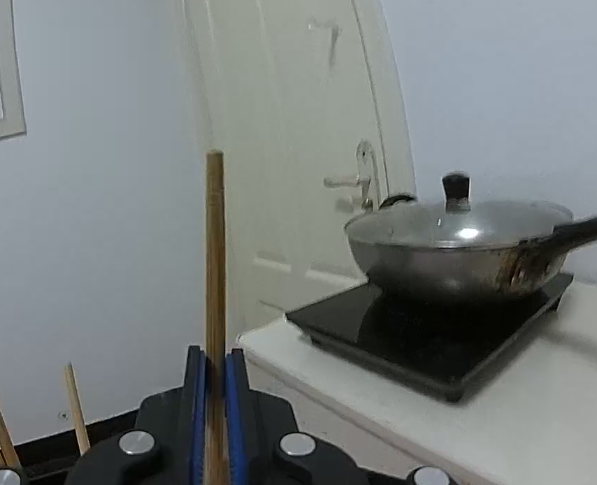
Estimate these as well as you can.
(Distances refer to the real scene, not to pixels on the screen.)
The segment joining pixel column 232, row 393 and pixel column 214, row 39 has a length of 1505 millimetres.
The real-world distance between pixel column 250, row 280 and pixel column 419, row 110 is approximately 957 millimetres.
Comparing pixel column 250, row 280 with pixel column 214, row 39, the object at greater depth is pixel column 250, row 280.
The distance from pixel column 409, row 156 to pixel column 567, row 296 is 440 millimetres.
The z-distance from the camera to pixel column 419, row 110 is 836 millimetres.
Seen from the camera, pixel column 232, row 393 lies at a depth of 97 millimetres.
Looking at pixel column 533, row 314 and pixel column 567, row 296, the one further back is pixel column 567, row 296.
